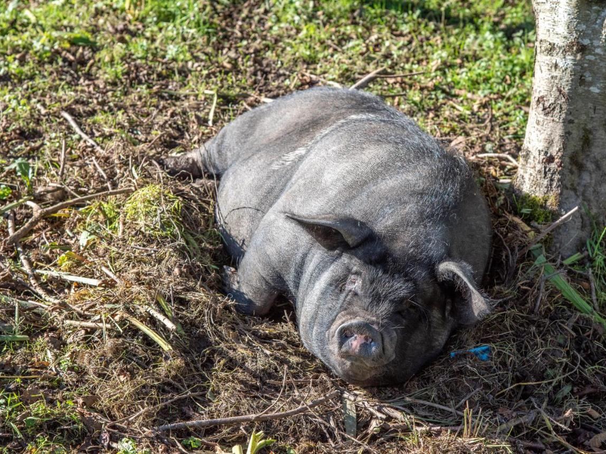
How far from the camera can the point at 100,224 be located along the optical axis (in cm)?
536

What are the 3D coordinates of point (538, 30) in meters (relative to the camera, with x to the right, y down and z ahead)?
(1.60, -1.33, 4.73)

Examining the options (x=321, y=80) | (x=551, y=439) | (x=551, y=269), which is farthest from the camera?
(x=321, y=80)

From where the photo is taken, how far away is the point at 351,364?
13.0ft

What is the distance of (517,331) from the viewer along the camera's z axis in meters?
4.55

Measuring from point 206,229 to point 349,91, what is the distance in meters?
1.76

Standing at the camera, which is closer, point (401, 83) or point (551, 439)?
point (551, 439)

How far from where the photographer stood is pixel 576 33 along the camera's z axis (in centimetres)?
452

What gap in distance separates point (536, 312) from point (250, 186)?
234 cm

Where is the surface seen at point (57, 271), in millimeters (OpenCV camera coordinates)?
(-1716, 314, 4914)

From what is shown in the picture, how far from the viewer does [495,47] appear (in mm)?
7676

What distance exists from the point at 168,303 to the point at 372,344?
151cm

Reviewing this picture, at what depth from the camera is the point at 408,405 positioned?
418cm

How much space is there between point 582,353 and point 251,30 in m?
5.12

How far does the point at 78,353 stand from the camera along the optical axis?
4.32 meters

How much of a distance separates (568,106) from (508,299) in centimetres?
140

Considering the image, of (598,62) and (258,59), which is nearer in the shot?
(598,62)

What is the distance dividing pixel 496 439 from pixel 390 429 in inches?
23.3

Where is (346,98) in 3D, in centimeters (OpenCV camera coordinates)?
(37, -109, 593)

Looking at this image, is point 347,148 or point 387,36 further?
point 387,36

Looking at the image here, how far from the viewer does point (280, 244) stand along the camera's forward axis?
468 centimetres

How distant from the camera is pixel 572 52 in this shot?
4602 mm

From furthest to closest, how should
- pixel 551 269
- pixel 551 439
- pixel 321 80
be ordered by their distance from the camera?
pixel 321 80, pixel 551 269, pixel 551 439
